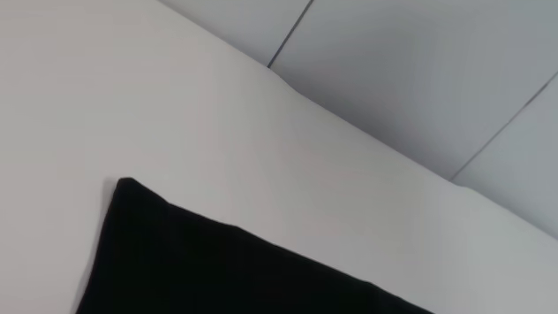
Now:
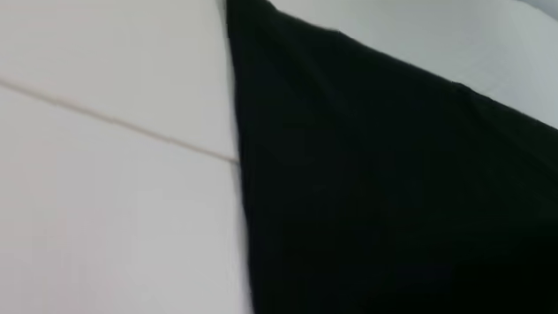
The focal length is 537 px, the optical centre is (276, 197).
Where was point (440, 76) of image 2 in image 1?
[347, 274]
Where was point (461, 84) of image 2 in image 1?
[369, 283]
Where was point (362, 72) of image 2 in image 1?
[252, 272]
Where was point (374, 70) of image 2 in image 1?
[268, 269]
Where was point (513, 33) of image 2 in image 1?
[448, 221]
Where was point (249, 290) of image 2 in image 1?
out of view
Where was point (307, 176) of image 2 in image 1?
out of view
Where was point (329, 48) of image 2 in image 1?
[220, 245]
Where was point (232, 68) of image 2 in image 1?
[91, 272]
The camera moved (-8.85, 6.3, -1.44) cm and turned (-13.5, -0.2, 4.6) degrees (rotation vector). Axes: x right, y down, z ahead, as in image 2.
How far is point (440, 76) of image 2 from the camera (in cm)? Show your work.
Same point in image 1: (347, 274)
Lens distortion: small
Corrected for the turn = (347, 274) rotated by (13.5, 0.2, -4.6) degrees = (349, 141)
Shift in x = 349 - 440 = -91 px
Pixels from centre = 349 - 276 = 73 px
Depth = (focal length * move right - pixels from centre * move ahead) / shift = (537 * (-8.85) - 73 * (-1.44)) / (-91) = (-4752.45 - (-105.12)) / (-91) = -4647.33 / (-91) = 51.1 cm
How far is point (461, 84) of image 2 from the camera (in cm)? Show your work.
Same point in image 1: (369, 283)
Lens distortion: small
Corrected for the turn = (369, 283) rotated by (13.5, 0.2, -4.6) degrees = (372, 148)
Shift in x = 372 - 461 = -89 px
Pixels from centre = 372 - 276 = 96 px
Depth = (focal length * move right - pixels from centre * move ahead) / shift = (537 * (-8.85) - 96 * (-1.44)) / (-89) = (-4752.45 - (-138.24)) / (-89) = -4614.21 / (-89) = 51.8 cm
